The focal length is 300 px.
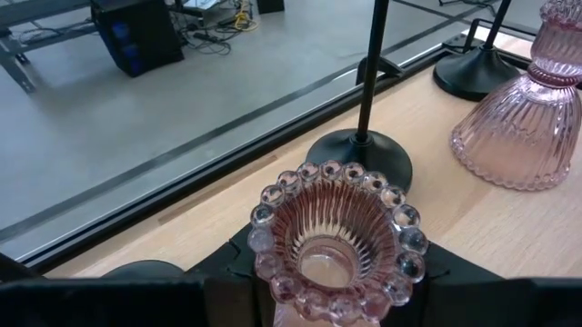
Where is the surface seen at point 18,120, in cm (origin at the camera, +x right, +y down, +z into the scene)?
(-189.6, -32.0, 200.9)

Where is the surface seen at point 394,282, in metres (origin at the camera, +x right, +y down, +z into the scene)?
(0.022, 0.025, 0.064)

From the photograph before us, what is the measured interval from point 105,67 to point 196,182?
8.611ft

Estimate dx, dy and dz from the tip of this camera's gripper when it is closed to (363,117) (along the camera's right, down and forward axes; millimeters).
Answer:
(28, -46, 52)

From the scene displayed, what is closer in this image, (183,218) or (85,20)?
(183,218)

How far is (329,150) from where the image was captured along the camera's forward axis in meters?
0.189

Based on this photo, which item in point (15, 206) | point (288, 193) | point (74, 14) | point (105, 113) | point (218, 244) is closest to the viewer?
point (288, 193)

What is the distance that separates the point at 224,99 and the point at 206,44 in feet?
2.961

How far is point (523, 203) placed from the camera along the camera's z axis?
171mm

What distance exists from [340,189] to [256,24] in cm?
306.4

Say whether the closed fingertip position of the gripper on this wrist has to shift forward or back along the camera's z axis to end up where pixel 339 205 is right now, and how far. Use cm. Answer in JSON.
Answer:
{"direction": "back", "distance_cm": 3.1}

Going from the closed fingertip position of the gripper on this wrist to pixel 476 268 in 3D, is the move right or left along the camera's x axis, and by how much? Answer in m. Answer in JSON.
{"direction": "right", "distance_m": 0.029}

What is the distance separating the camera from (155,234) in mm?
174

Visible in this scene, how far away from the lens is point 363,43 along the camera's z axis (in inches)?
93.51

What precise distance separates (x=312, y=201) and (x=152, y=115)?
211.3cm

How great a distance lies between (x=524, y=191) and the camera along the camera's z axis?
0.177 m

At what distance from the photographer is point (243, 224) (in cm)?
17.4

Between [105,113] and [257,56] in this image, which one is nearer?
[105,113]

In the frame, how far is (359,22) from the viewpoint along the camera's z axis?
104.39 inches

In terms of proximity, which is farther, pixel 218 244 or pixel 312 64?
pixel 312 64

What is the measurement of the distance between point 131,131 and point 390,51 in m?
1.925

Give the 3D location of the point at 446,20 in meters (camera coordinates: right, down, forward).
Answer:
(1.341, -1.281, 2.550)

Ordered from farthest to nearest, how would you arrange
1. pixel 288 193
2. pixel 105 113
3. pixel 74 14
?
pixel 74 14
pixel 105 113
pixel 288 193

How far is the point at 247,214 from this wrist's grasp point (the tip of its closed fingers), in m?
0.079

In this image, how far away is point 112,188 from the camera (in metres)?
1.528

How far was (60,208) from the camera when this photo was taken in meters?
1.462

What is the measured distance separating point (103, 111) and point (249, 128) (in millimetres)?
1091
